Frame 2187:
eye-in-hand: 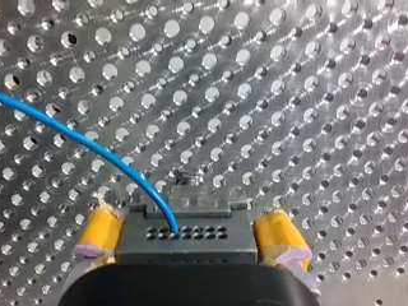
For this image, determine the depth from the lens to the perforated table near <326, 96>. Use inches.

The distance between the lens and the perforated table near <326, 96> is 9.5 in.

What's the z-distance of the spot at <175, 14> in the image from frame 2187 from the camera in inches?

Looking through the camera, the spot at <175, 14> in the image from frame 2187 is about 8.7 in away.

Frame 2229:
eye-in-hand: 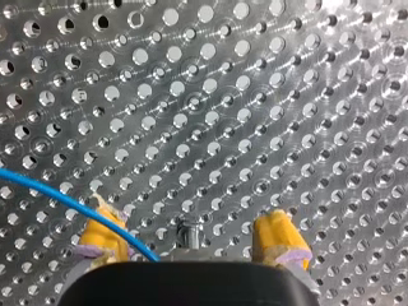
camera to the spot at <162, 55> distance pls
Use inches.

Along the camera's viewing axis, the spot at <162, 55> is 9.0 in out.

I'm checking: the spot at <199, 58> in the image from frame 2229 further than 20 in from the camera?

no

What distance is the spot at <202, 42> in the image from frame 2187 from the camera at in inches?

The photo places the spot at <202, 42> in the image from frame 2187 at a depth of 8.9 in.

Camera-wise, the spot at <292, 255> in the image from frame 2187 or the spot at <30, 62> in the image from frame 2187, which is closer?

Between the spot at <292, 255> in the image from frame 2187 and the spot at <30, 62> in the image from frame 2187, the one closer to the camera is the spot at <292, 255> in the image from frame 2187.

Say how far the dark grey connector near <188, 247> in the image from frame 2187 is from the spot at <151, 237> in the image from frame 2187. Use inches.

From the dark grey connector near <188, 247> in the image from frame 2187 to the spot at <151, 237> in the image from frame 2187 it is 0.5 in.

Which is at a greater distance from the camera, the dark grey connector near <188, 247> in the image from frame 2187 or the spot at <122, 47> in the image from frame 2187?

Of the pair the dark grey connector near <188, 247> in the image from frame 2187 and the spot at <122, 47> in the image from frame 2187, the one farther out is the spot at <122, 47> in the image from frame 2187.

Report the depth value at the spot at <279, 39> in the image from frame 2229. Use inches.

The photo places the spot at <279, 39> in the image from frame 2229 at a depth of 9.0 in.

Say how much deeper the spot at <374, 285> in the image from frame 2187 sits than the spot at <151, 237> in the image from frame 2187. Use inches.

Compared with the spot at <151, 237> in the image from frame 2187, the spot at <374, 285> in the image from frame 2187 is farther from the lens by 7.2 in.

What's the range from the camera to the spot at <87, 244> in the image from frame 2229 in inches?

The distance between the camera and the spot at <87, 244> in the image from frame 2229 comes out to 4.3 in.

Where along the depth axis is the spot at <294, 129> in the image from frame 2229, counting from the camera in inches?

The photo places the spot at <294, 129> in the image from frame 2229 at a depth of 9.7 in.

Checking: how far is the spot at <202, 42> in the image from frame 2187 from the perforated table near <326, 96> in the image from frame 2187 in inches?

The segment joining the spot at <202, 42> in the image from frame 2187 and the perforated table near <326, 96> in the image from frame 2187 has a length of 3.3 in.

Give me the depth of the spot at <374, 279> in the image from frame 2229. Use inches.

The spot at <374, 279> in the image from frame 2229 is at a depth of 11.3 in.

